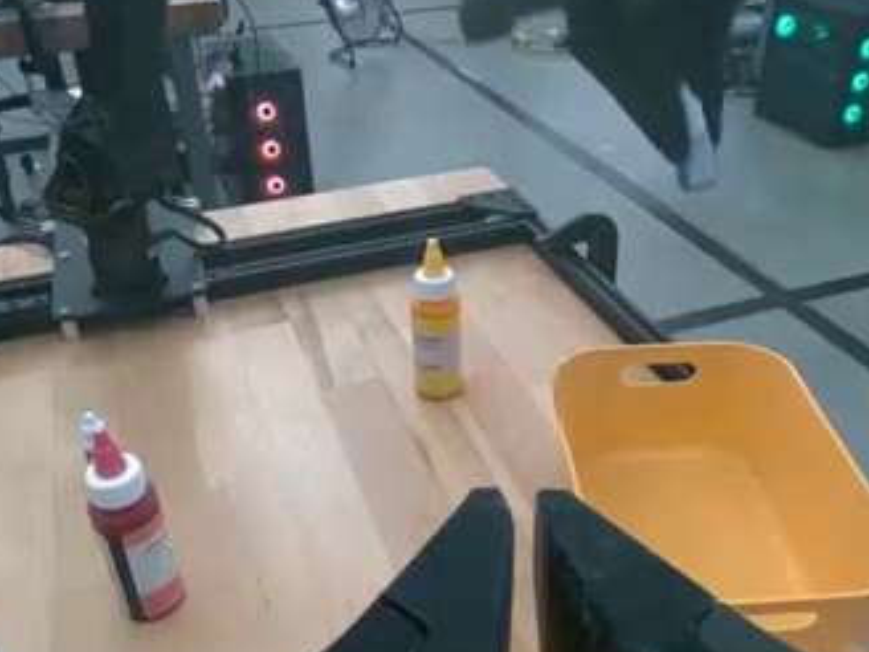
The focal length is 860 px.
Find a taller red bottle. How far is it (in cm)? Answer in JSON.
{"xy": [125, 515], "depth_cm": 42.8}
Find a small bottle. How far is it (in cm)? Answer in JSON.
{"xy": [438, 372], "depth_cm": 62.2}
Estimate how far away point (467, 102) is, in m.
4.084
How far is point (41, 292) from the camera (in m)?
0.754
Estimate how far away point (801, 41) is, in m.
3.567
